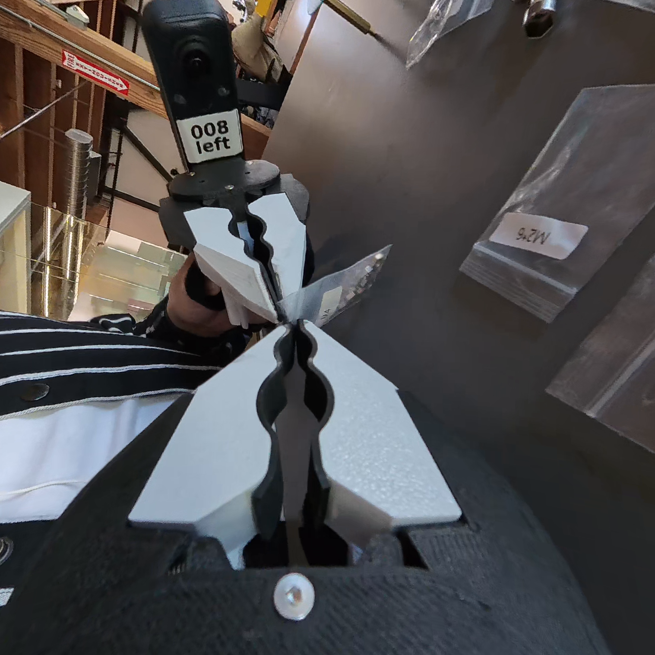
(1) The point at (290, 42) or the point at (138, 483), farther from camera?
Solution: The point at (290, 42).
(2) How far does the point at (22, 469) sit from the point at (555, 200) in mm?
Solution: 277 millimeters.
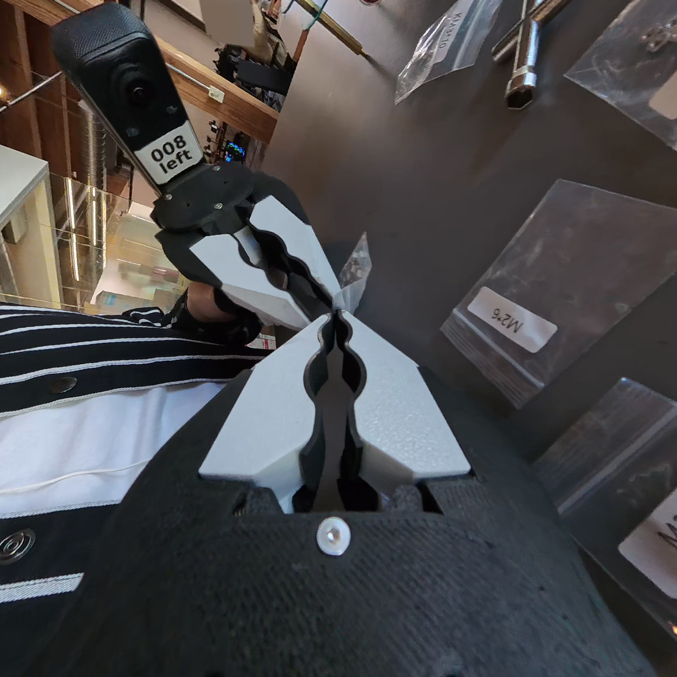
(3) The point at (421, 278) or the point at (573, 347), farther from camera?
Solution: The point at (421, 278).
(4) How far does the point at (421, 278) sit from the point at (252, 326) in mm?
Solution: 259 millimeters.
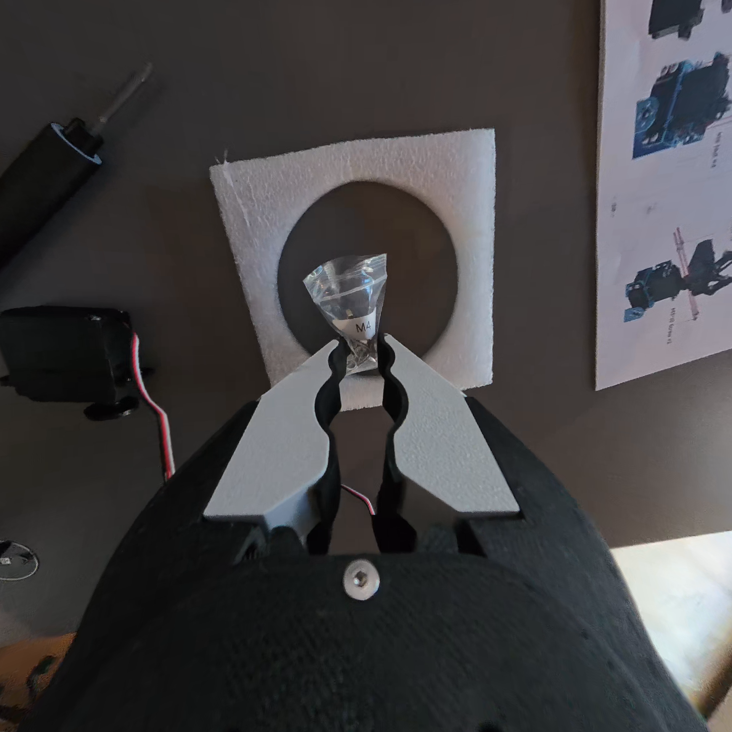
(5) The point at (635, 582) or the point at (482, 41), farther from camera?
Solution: The point at (635, 582).
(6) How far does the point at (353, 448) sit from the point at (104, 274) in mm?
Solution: 153 millimeters.
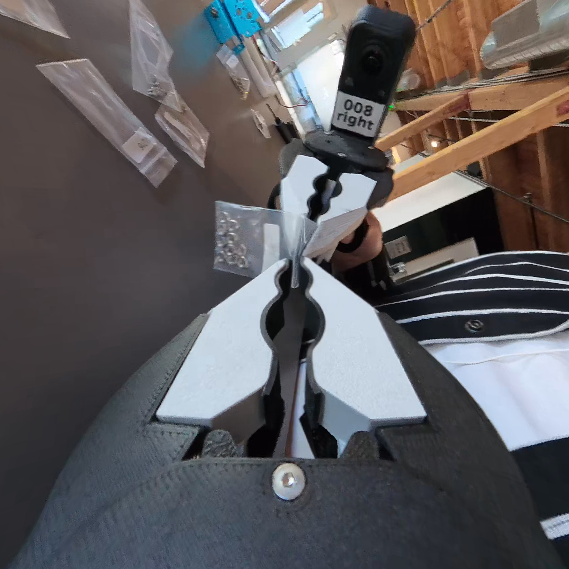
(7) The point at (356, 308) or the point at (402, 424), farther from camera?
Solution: The point at (356, 308).
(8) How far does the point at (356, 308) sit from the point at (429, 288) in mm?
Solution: 226 millimeters.
